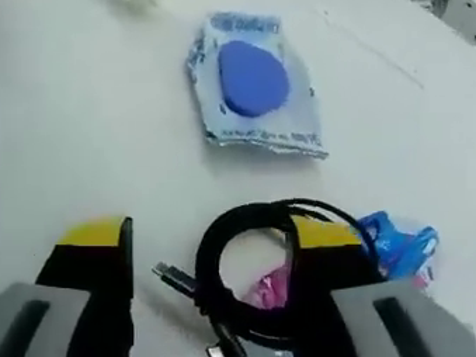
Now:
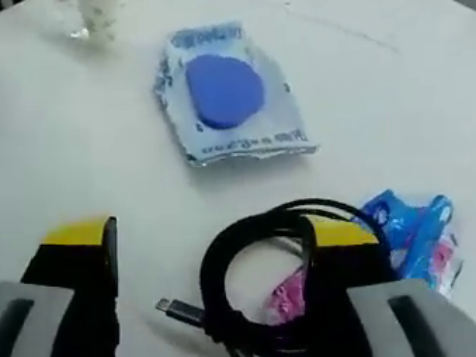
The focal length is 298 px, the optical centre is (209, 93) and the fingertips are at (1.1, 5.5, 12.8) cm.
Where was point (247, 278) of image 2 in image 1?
[240, 262]
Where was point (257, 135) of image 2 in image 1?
[276, 130]
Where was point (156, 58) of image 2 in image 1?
[193, 33]
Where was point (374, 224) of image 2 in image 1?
[366, 236]
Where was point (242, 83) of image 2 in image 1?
[269, 77]
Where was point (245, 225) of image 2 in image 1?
[247, 211]
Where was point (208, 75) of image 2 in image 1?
[239, 61]
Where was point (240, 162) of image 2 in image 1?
[256, 151]
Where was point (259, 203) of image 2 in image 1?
[265, 193]
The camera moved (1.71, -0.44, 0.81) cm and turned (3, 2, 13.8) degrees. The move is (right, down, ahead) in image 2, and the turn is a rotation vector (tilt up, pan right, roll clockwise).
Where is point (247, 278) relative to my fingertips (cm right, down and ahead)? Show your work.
Match in image 1: (240, 262)
Lens distortion: too large to triangulate
Estimated depth ~ 16.1 cm
Right of the camera ~ 2.4 cm
Down from the camera ~ 11.8 cm
From the fingertips = (right, down, depth) - fingertips = (2.4, 11.8, 16.1) - (1.1, 5.5, 12.8) = (1.3, 6.3, 3.3) cm
Would closing now pinch that exact spot? no
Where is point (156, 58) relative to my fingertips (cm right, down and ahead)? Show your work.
Match in image 1: (193, 33)
Lens distortion: small
Corrected for the turn = (193, 33) rotated by (-3, -2, -13.8) degrees = (171, 56)
Disparity in x = 171 - 156 = 15 px
Pixels from centre = 171 - 209 = -38 px
Depth = (focal length * move right - pixels from centre * move ahead) / disparity = (298 * 1.71 - (-38) * 0.81) / 15 = (509.58 - (-30.78)) / 15 = 540.36 / 15 = 36.0 cm
Right of the camera = (x - centre x) * depth / focal length = (156 - 209) * 36.0 / 298 = -6.4 cm
Down from the camera = (y - centre y) * depth / focal length = (58 - 93) * 36.0 / 298 = -4.2 cm
From the fingertips = (right, down, depth) - fingertips = (-6.4, -4.2, 36.0) - (1.1, 5.5, 12.8) = (-7.5, -9.7, 23.2) cm
Would closing now pinch that exact spot? no
